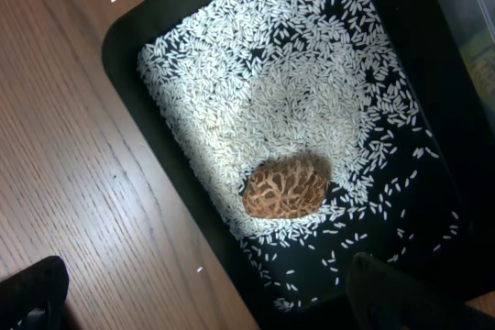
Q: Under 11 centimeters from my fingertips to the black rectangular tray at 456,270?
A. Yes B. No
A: B
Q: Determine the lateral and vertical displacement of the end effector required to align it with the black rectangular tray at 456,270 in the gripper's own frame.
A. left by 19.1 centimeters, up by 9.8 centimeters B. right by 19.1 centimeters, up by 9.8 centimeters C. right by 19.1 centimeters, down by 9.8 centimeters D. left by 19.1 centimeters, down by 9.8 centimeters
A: C
